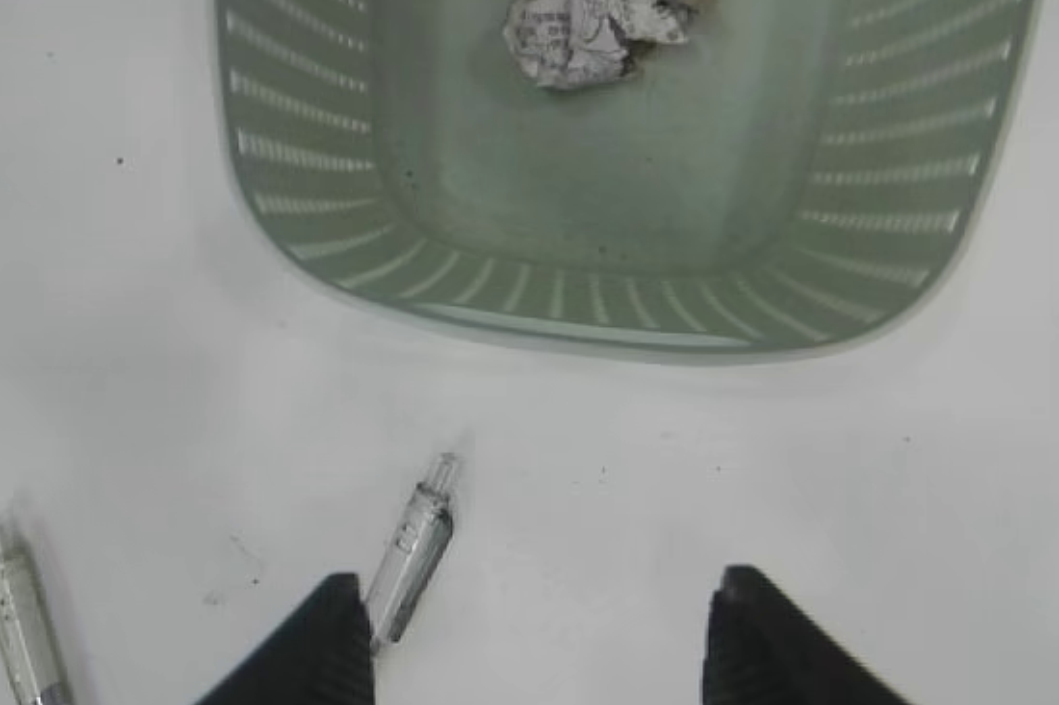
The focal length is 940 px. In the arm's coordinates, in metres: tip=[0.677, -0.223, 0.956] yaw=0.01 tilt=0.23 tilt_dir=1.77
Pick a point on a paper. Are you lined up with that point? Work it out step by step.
Paper: pixel (572, 31)
Going straight down, the gripper lands at: (545, 376)
Offset right in the image ≈ 0.007 m
Offset up in the image ≈ 0.093 m
Image right, in the arm's axes = (cos(yaw), sin(yaw)) = (cos(0.01), sin(0.01)) = (1.000, 0.010)
Image up, in the arm's axes = (-sin(yaw), cos(yaw)) = (-0.010, 1.000)
Move = offset right * image right + offset up * image up = 0.007 * (1.000, 0.010) + 0.093 * (-0.010, 1.000) = (0.006, 0.093) m
Target = tip + move = (0.677, -0.223) + (0.006, 0.093) = (0.683, -0.130) m
Length of the move = sqrt(0.006^2 + 0.093^2) = 0.093 m
Lined up (within 0.02 m)? 0.093 >= 0.02, so no
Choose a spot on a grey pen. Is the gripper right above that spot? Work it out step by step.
Grey pen: pixel (8, 584)
Going straight down, the gripper lands at: (545, 376)
Offset right in the image ≈ -0.159 m
Offset up in the image ≈ -0.061 m
Image right, in the arm's axes = (cos(yaw), sin(yaw)) = (cos(0.01), sin(0.01)) = (1.000, 0.010)
Image up, in the arm's axes = (-sin(yaw), cos(yaw)) = (-0.010, 1.000)
Move = offset right * image right + offset up * image up = -0.159 * (1.000, 0.010) + (-0.061) * (-0.010, 1.000) = (-0.158, -0.063) m
Target = tip + move = (0.677, -0.223) + (-0.158, -0.063) = (0.519, -0.286) m
Length of the move = sqrt((-0.158)^2 + (-0.063)^2) = 0.170 m
Lined up (within 0.02 m)? 0.170 >= 0.02, so no
